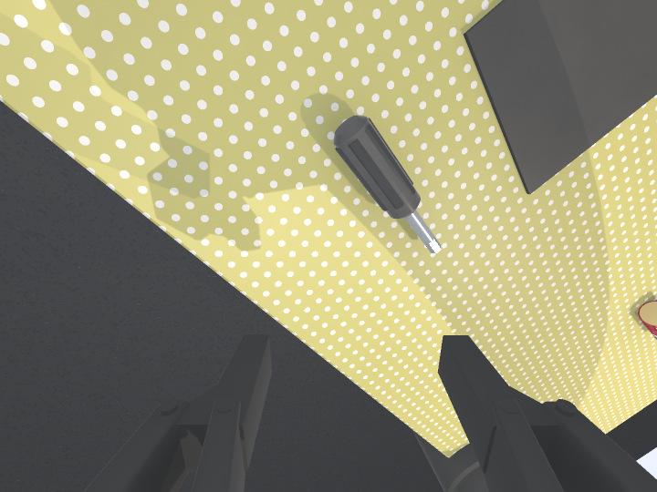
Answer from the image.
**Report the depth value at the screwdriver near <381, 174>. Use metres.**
About 0.155 m.

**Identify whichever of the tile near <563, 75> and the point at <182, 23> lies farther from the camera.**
The tile near <563, 75>.

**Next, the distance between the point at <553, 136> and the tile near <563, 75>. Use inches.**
About 1.3 in.

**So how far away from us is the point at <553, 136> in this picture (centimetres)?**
About 19.2 cm.

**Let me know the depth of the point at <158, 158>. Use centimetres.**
About 14.5 cm.

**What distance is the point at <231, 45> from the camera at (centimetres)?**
About 13.4 cm.

